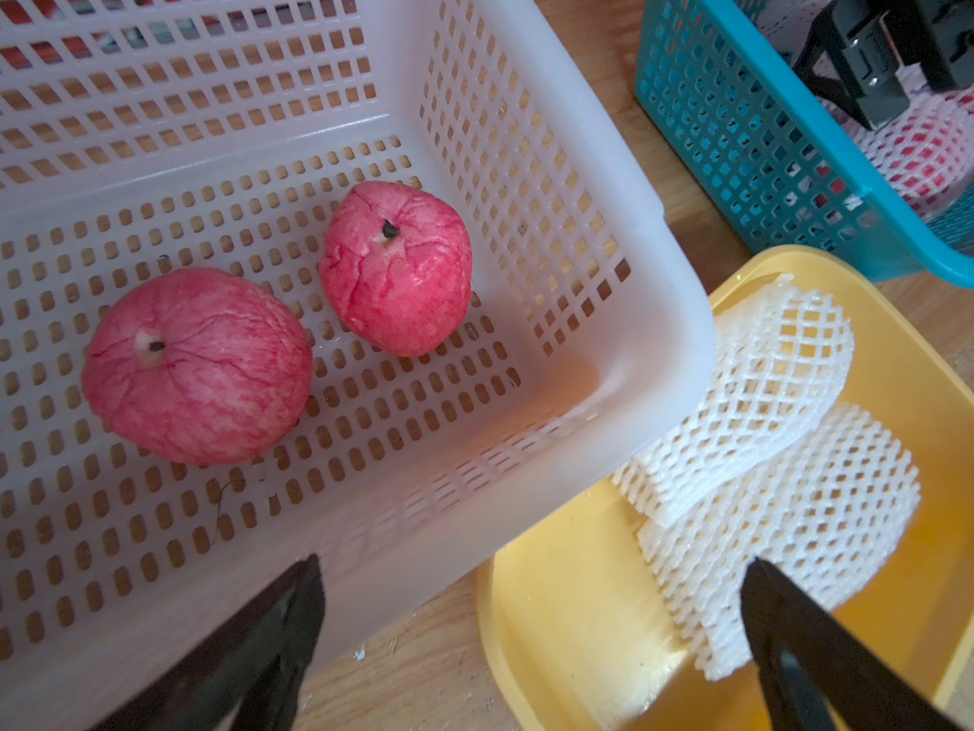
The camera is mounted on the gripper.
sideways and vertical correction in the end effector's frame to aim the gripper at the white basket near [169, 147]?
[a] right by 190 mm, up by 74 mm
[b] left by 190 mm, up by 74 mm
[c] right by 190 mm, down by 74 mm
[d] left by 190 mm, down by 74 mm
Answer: [b] left by 190 mm, up by 74 mm
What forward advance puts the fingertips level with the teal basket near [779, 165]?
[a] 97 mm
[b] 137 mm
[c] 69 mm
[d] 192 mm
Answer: [d] 192 mm
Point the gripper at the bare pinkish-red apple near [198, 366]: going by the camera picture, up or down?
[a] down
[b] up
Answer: [b] up
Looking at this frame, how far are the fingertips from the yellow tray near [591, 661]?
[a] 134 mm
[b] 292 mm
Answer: [a] 134 mm
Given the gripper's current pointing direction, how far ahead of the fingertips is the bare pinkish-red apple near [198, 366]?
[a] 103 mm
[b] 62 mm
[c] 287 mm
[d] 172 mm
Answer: [b] 62 mm
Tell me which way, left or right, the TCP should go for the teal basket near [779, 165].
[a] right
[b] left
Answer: [a] right
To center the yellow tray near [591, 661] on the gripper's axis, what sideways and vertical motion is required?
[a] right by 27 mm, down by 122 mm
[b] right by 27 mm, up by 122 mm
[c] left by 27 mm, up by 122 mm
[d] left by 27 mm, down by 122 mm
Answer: [a] right by 27 mm, down by 122 mm
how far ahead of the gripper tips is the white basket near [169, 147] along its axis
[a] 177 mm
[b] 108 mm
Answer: [a] 177 mm
